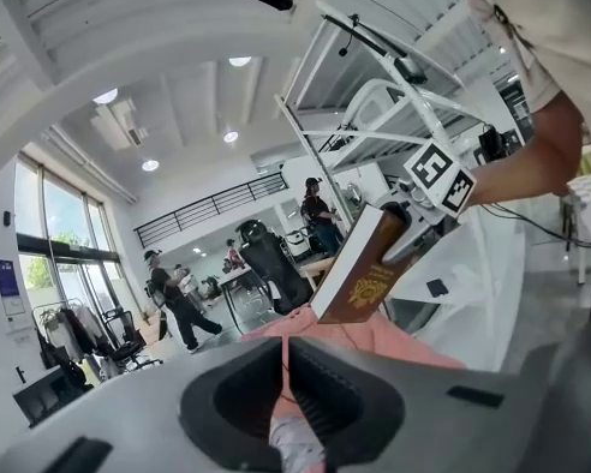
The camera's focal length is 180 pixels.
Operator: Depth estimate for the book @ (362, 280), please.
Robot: 30.7 cm
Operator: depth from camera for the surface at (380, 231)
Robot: 27.5 cm
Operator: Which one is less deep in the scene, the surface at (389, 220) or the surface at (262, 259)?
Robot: the surface at (389, 220)
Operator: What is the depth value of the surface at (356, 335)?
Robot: 76.1 cm
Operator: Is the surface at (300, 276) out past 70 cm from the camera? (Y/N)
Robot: Y
